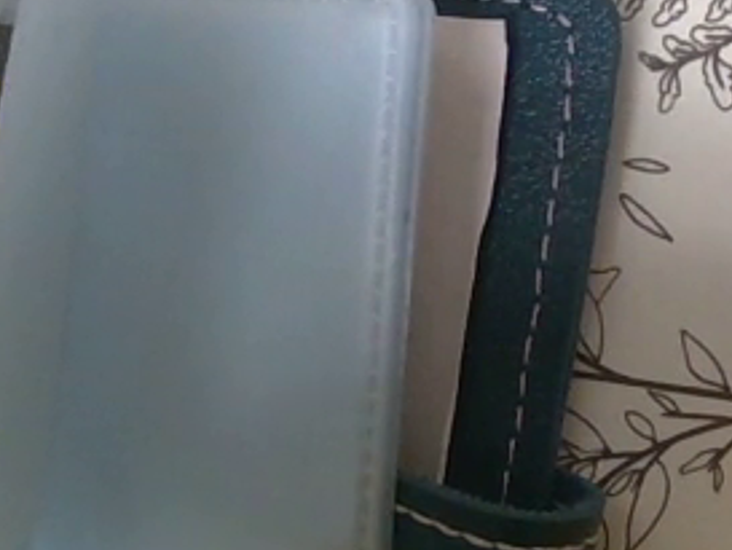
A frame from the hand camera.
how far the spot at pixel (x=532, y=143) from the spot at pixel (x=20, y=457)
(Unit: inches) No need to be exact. 2 inches
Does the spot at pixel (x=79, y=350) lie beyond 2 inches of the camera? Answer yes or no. yes
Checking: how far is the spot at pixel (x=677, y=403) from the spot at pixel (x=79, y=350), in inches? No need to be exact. 2 inches
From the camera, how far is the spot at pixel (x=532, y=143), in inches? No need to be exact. 4 inches
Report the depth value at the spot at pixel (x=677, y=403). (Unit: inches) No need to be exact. 3 inches
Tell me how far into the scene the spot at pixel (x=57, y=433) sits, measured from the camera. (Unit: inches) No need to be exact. 4 inches
